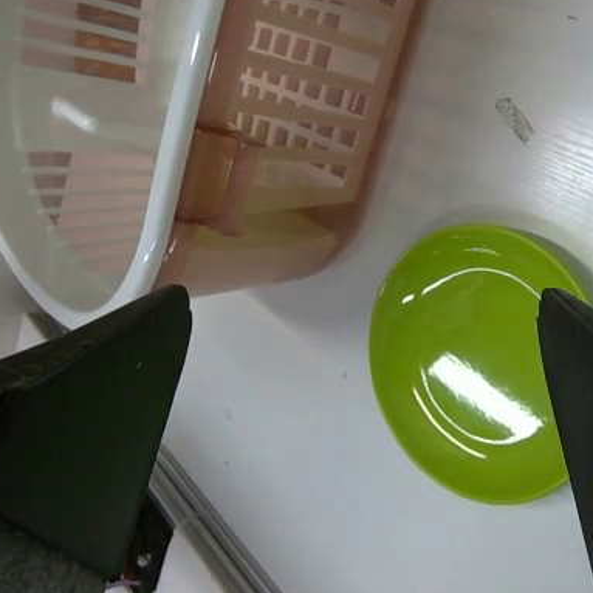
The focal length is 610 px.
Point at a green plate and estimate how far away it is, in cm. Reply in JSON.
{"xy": [459, 381], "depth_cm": 34.9}
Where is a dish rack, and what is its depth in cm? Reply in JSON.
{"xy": [177, 118], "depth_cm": 25.7}
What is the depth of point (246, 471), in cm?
48.3
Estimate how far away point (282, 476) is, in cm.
45.5
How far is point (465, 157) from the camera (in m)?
0.359
